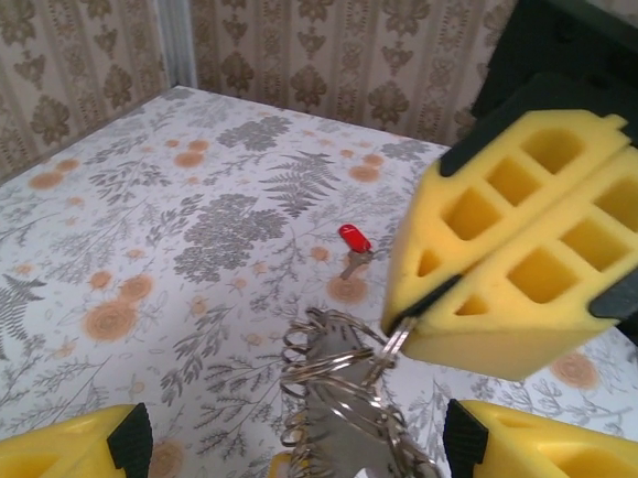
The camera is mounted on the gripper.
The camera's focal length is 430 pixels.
<question>What forward advance puts the fingertips level with the red tag at pixel (355, 239), in m? Leave out the unit.</question>
<answer>0.36</answer>
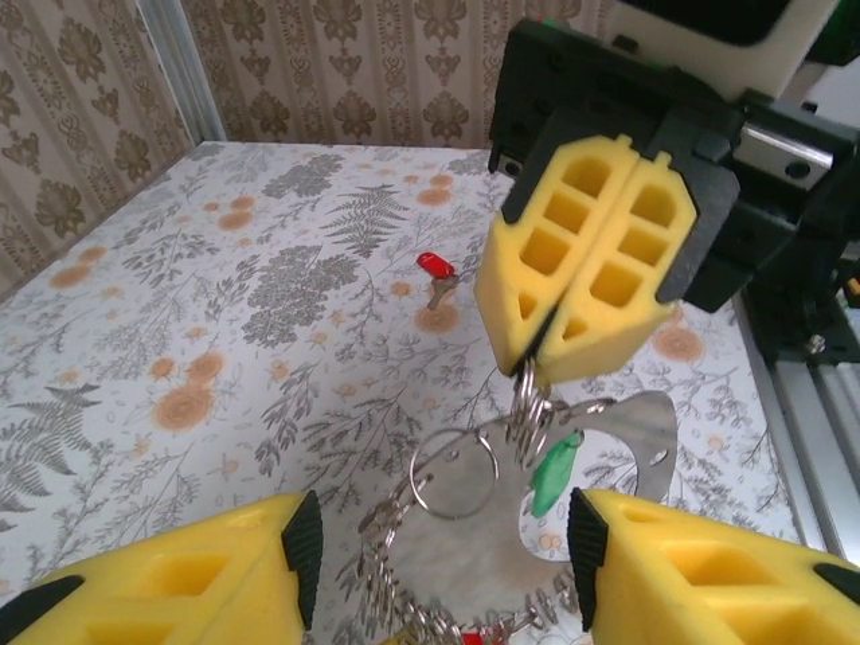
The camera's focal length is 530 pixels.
<question>What forward advance puts the fingertips level with the red tag at pixel (432, 262), in m? Leave out the unit.</question>
<answer>0.43</answer>
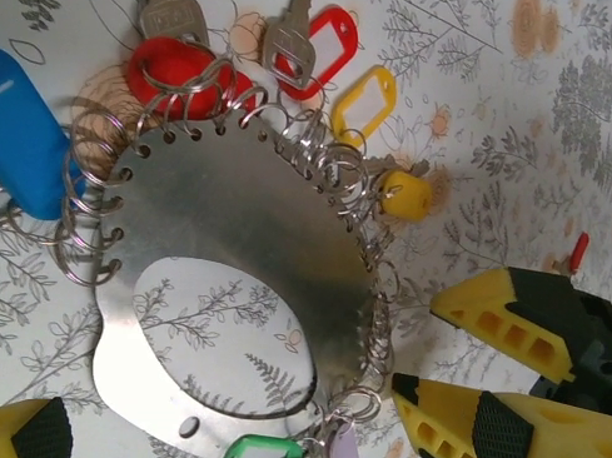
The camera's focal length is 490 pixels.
<question>What forward advance puts the fingertips level with the red tag at pixel (334, 31), in m? Leave out the unit.</question>
<answer>0.15</answer>
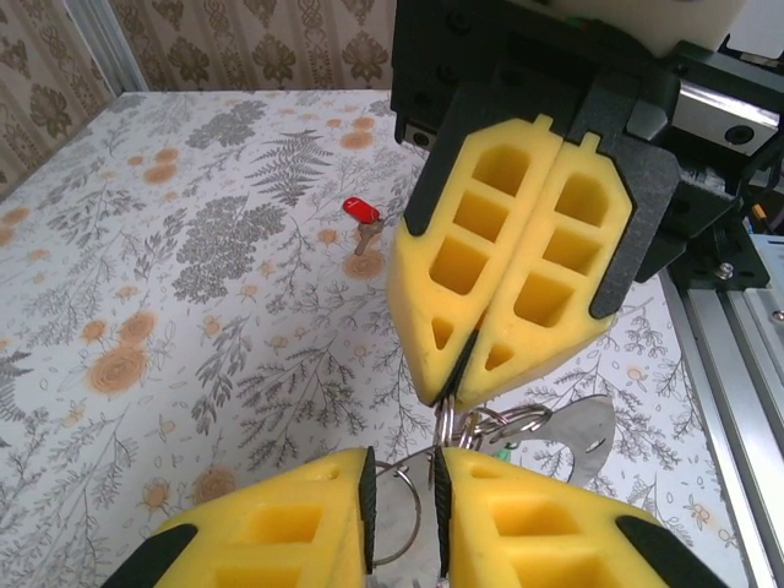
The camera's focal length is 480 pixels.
<question>What forward advance puts the fingertips level with the red tag, in m? Leave out the unit.</question>
<answer>0.41</answer>
